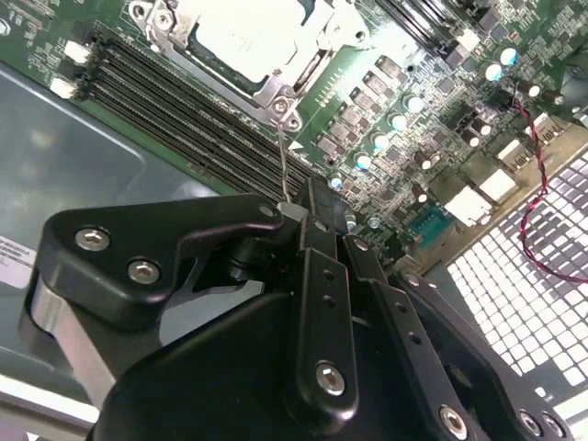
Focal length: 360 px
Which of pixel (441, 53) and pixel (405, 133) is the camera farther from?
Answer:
pixel (405, 133)
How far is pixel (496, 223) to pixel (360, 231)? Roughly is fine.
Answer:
0.08 m
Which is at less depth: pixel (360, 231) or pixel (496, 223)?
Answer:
pixel (496, 223)
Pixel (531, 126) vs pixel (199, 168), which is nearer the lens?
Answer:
pixel (531, 126)
